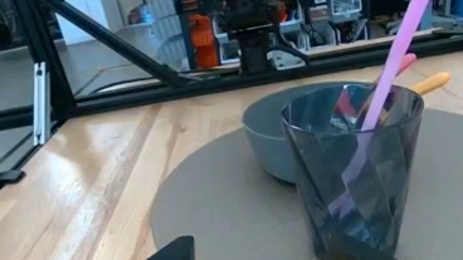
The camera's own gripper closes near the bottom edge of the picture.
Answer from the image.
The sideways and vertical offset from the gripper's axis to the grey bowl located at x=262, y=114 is 33 millimeters right and 37 millimeters down.
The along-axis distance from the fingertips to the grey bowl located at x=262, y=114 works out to 362 millimeters.
